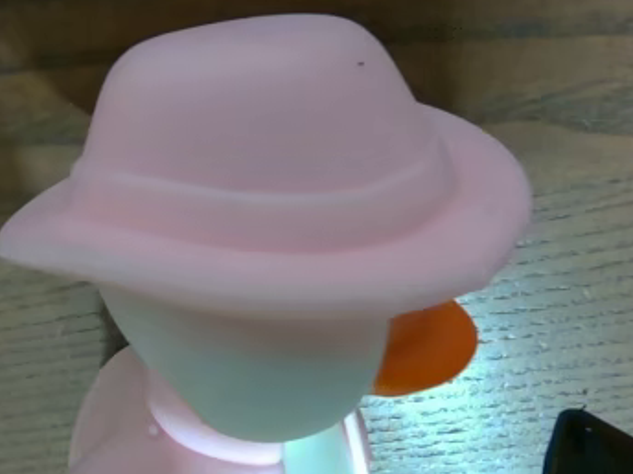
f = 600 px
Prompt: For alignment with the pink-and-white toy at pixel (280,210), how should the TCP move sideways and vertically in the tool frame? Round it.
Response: 0 centimetres to the right, then 5 centimetres up.

